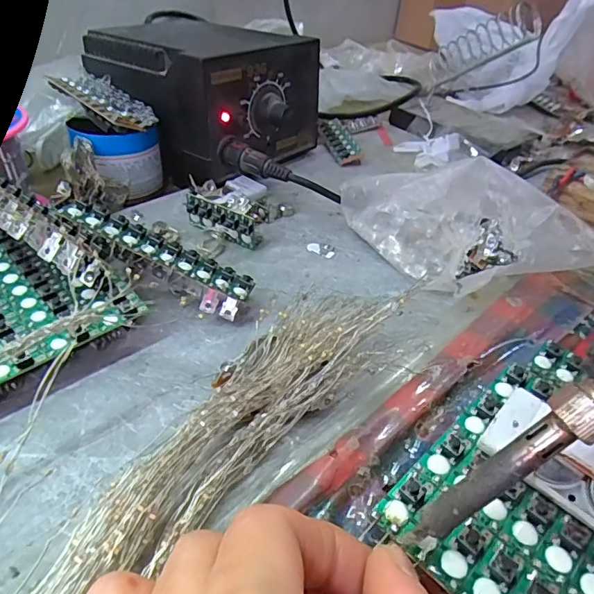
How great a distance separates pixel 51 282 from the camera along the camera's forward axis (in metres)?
0.215

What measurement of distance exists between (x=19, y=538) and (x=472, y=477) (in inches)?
5.44

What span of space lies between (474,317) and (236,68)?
20.7 centimetres

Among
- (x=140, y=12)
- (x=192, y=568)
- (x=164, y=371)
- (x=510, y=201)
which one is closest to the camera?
(x=192, y=568)

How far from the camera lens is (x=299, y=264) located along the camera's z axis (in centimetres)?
27.9

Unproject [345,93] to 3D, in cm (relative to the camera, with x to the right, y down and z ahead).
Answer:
(4.3, -18.3, 43.9)

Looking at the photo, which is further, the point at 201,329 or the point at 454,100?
the point at 454,100

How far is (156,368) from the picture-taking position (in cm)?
21.0

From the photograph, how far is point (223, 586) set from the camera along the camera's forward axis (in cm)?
8.5

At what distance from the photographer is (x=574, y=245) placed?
24.8 cm

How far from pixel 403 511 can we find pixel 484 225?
215 mm

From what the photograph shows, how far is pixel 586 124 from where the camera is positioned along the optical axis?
1.705ft

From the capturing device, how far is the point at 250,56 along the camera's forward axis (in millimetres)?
305

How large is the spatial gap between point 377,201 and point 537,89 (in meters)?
0.328

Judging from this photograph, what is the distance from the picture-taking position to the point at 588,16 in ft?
1.517

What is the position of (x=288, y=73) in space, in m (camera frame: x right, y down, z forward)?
(-0.006, -0.155, 0.339)

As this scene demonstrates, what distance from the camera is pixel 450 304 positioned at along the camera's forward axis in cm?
26.2

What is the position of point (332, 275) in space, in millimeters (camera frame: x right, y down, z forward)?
(20, -12, 273)

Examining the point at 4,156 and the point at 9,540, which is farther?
the point at 4,156

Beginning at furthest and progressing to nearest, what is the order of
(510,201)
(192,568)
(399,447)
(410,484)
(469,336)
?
(510,201) → (469,336) → (399,447) → (410,484) → (192,568)

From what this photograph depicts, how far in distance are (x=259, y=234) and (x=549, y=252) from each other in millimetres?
160

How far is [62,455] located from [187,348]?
0.066 m

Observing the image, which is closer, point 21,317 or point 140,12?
point 21,317
